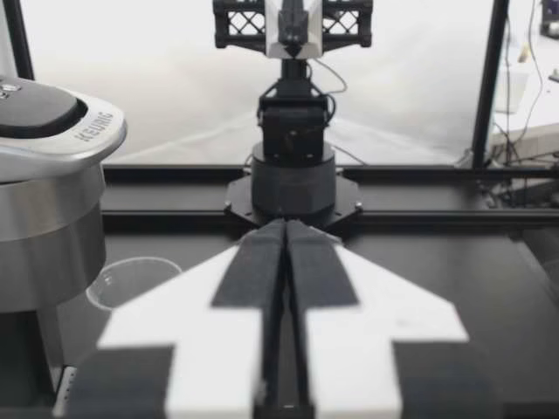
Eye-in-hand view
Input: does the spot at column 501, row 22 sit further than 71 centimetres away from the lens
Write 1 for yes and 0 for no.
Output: 1
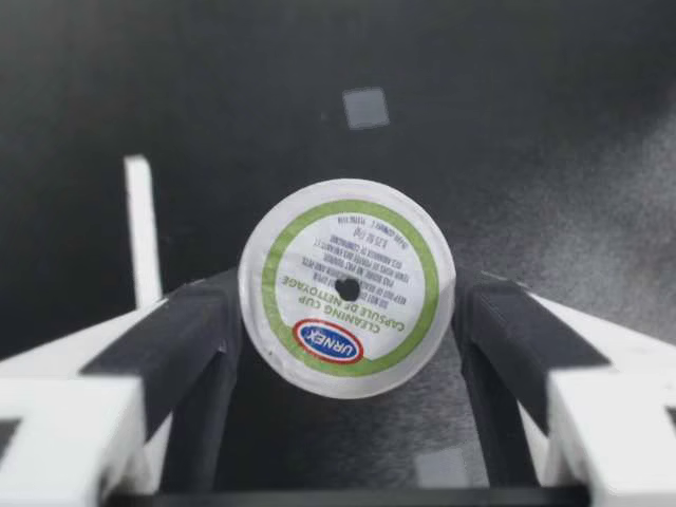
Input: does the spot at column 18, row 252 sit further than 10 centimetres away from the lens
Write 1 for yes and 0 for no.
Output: 1
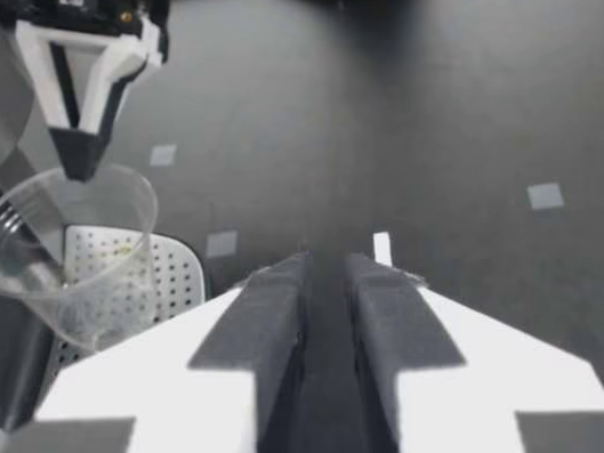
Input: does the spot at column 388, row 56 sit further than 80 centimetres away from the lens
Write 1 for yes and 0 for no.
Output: 0
